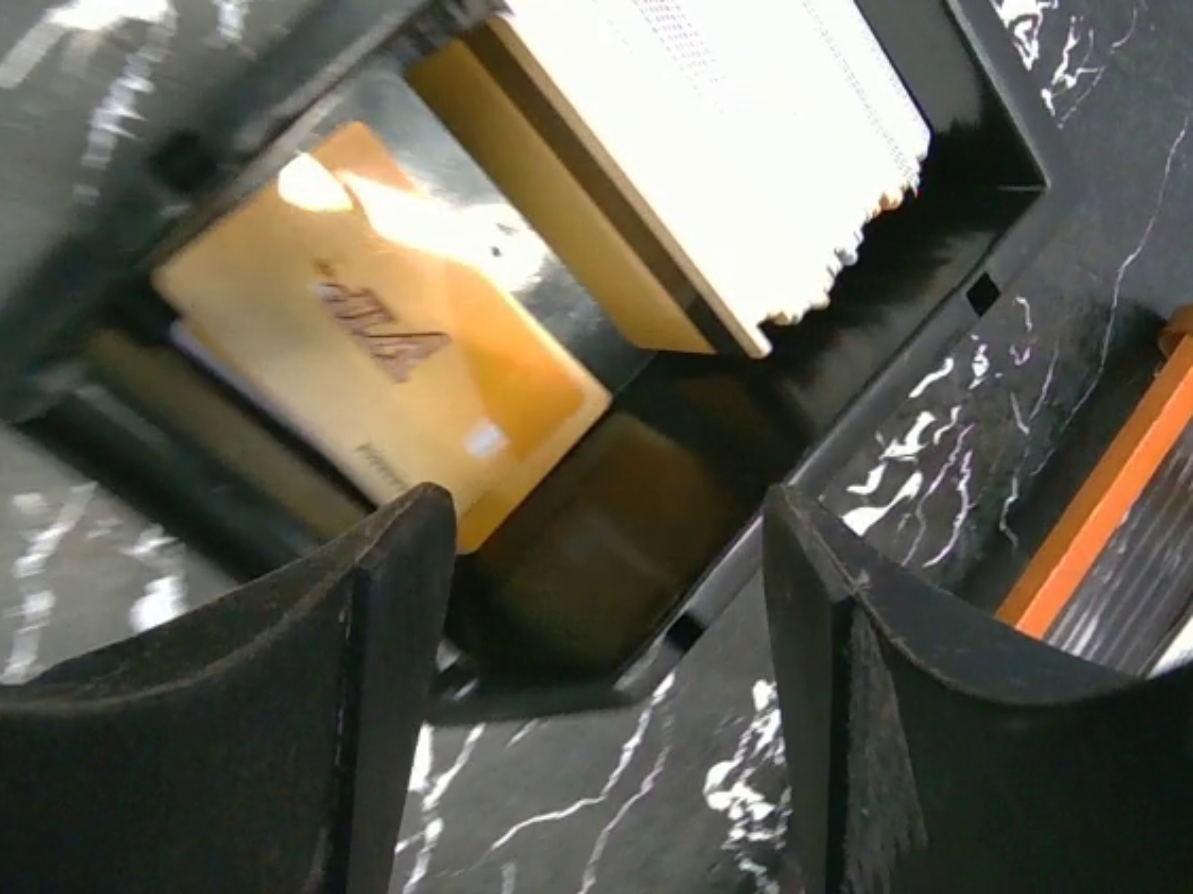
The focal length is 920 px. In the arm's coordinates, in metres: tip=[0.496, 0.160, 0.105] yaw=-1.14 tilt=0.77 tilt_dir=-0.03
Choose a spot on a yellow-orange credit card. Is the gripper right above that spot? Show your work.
Yellow-orange credit card: pixel (327, 289)
Going straight down, the gripper lands at: (482, 407)
Error right in the image ≈ -0.034 m
Error up in the image ≈ 0.030 m
Image right, in the arm's axes = (cos(yaw), sin(yaw)) = (cos(-1.14), sin(-1.14)) = (0.418, -0.909)
Image up, in the arm's axes = (-sin(yaw), cos(yaw)) = (0.909, 0.418)
Move = error right · image right + error up · image up = -0.034 · (0.418, -0.909) + 0.030 · (0.909, 0.418) = (0.013, 0.043) m
New position = tip + move = (0.496, 0.160) + (0.013, 0.043) = (0.509, 0.203) m
Length of the move = √(0.013² + 0.043²) = 0.045 m
Lined up (within 0.02 m)? 0.045 ≥ 0.02, so no
